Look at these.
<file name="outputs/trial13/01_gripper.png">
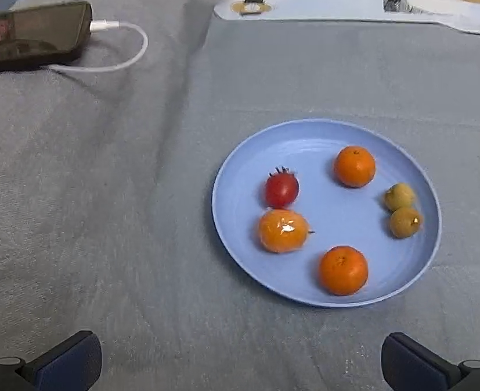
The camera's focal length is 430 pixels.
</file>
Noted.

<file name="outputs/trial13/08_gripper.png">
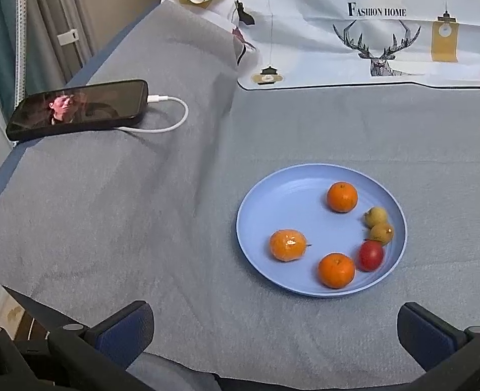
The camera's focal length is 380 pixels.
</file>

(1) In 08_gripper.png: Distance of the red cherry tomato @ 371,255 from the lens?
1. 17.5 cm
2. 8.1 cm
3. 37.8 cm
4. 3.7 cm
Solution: 3
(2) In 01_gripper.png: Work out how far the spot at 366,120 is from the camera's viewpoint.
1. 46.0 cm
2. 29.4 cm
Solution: 1
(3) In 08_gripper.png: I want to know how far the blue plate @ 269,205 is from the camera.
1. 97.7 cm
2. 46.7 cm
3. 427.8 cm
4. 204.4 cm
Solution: 2
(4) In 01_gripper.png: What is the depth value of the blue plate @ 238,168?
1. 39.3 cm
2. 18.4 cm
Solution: 1
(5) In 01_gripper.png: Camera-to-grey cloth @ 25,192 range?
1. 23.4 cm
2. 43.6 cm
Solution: 1
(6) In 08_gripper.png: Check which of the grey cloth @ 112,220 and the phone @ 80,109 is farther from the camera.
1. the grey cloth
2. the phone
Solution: 2
